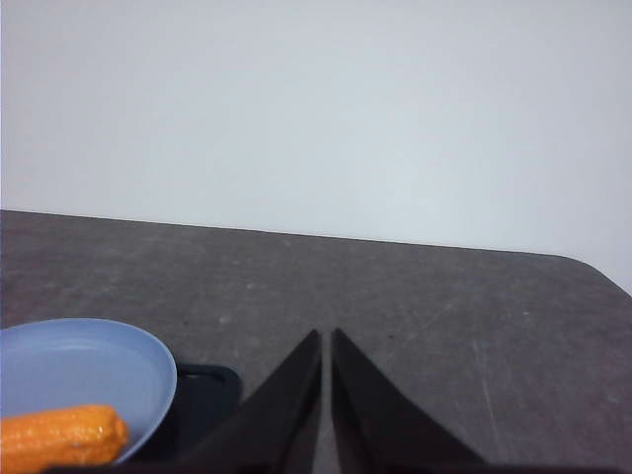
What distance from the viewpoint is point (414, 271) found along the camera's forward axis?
0.689 metres

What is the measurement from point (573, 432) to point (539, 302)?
0.262 meters

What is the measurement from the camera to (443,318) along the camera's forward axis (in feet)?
1.846

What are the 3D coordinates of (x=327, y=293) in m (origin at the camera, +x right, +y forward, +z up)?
(0.005, 0.591, -0.078)

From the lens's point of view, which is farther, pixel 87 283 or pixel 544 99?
pixel 544 99

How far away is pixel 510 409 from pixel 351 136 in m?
0.460

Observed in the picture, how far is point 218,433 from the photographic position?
7.3cm

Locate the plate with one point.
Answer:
[79, 365]

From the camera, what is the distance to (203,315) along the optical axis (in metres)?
0.512

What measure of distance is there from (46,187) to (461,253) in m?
0.714

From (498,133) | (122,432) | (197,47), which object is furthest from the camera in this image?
(498,133)

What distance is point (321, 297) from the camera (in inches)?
22.75

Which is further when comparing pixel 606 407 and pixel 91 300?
pixel 91 300

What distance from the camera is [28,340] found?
404 mm

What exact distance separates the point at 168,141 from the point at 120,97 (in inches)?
3.69

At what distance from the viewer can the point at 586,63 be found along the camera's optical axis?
0.676m

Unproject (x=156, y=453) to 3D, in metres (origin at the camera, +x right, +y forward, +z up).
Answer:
(-0.123, 0.328, -0.160)

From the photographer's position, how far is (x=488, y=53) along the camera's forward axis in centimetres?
67.1
